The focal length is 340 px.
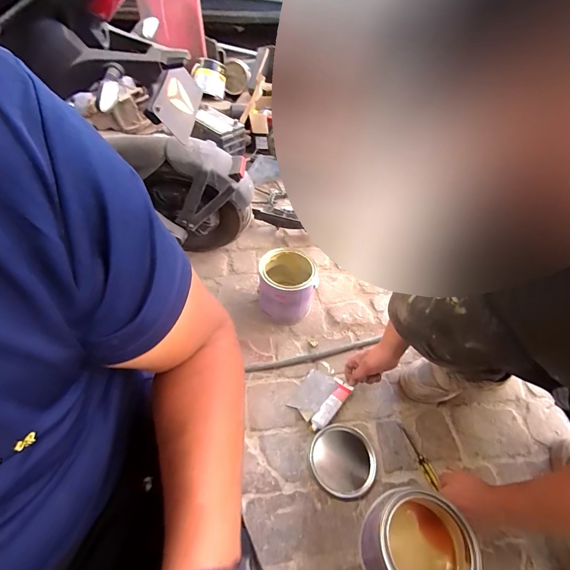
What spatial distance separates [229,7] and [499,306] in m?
2.535

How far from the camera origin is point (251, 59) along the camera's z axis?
2.084 m

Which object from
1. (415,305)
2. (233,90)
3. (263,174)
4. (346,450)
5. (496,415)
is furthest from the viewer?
(233,90)

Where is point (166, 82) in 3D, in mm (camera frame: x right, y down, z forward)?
(-240, -411, 683)

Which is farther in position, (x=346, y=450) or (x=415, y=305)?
(x=346, y=450)

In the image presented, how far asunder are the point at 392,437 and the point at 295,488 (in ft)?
0.841

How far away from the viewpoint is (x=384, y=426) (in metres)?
0.813

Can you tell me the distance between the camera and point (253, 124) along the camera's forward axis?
4.971 feet

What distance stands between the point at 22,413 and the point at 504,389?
1019 mm

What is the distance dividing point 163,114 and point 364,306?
2.416ft

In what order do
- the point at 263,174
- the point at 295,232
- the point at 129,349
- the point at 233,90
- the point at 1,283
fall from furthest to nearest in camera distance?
the point at 233,90 → the point at 263,174 → the point at 295,232 → the point at 129,349 → the point at 1,283

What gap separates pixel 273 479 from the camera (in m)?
0.727

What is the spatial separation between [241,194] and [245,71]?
1.482 m

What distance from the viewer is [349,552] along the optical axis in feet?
2.143

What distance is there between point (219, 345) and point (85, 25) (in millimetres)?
608

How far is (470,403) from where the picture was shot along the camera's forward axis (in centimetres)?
85.2

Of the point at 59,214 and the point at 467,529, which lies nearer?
the point at 59,214

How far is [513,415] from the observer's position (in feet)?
2.761

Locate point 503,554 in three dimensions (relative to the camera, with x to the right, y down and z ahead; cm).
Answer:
(43.3, 53.3, 66.6)

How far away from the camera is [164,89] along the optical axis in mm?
689

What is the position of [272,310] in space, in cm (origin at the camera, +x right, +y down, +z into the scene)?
(-3.7, 7.4, 97.5)

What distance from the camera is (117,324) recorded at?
0.736 feet

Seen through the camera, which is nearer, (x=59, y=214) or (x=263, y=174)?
(x=59, y=214)
